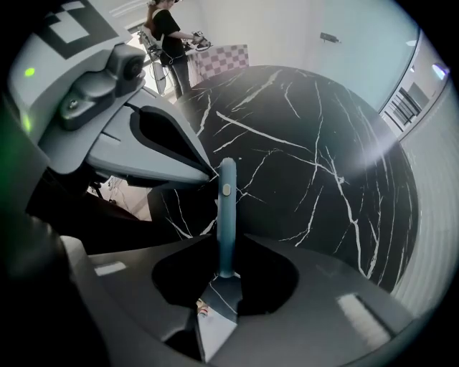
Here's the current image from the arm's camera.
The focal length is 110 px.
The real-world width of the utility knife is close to 1.8 centimeters.
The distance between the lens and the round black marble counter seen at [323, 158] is 13.4 centimeters.
